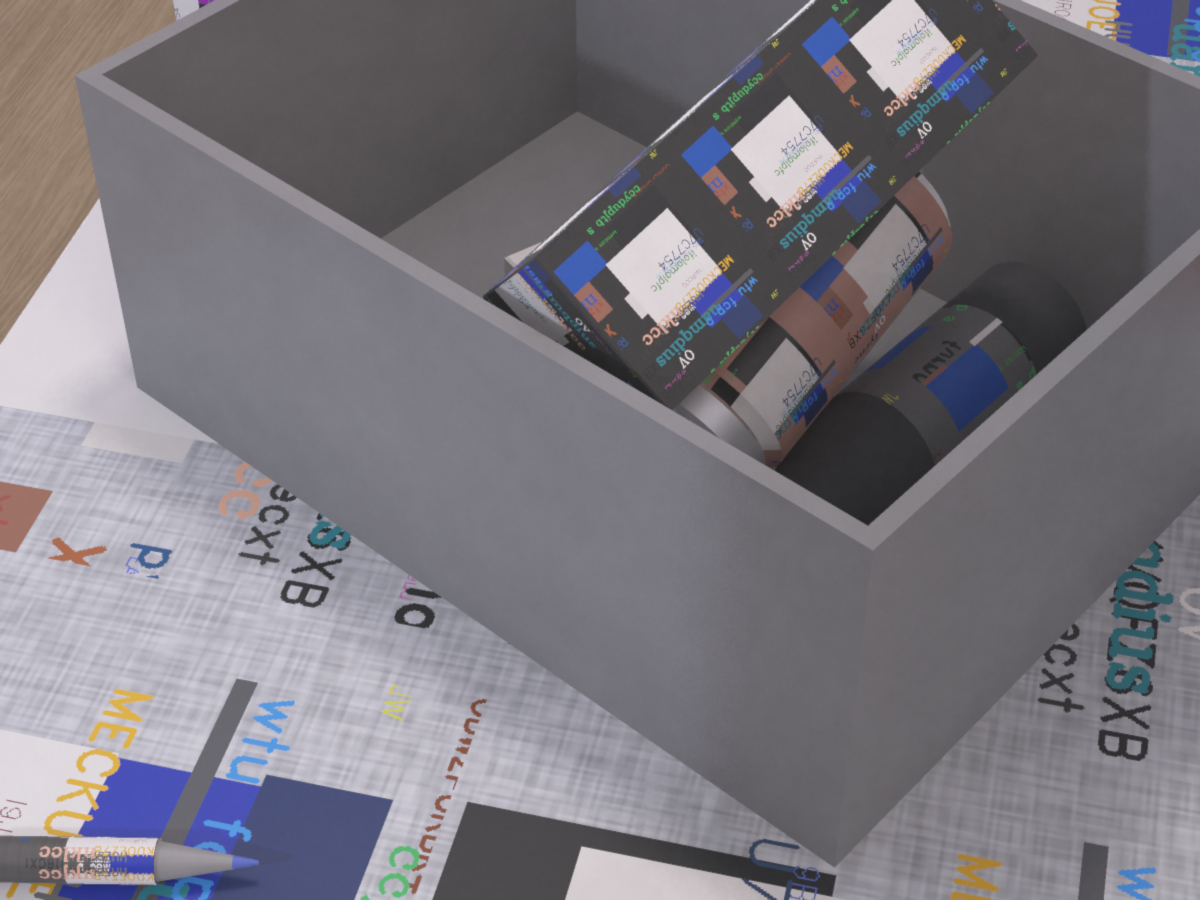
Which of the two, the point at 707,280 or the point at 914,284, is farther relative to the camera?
the point at 914,284

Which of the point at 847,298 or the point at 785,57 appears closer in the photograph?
the point at 785,57

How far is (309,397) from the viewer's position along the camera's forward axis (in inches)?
35.24

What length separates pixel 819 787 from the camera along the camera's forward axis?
2.586ft

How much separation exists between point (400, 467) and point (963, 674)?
0.772ft

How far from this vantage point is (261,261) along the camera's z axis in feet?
2.83

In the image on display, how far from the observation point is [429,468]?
0.86m

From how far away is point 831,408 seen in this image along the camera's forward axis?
0.91 metres

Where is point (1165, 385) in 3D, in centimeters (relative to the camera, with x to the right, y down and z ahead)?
(21.8, -2.5, 84.3)

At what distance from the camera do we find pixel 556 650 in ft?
2.84

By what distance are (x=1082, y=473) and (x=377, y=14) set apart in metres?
0.39

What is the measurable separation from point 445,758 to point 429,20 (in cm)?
36.8

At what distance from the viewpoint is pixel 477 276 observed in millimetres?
1056

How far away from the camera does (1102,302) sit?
973mm

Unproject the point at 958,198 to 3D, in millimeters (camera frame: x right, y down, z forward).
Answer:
(164, -115, 1000)

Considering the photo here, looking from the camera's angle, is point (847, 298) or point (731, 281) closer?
point (731, 281)

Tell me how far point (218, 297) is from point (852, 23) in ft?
0.93

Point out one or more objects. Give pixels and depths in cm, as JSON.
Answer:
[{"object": "box", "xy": [760, 185], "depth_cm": 78.8}]
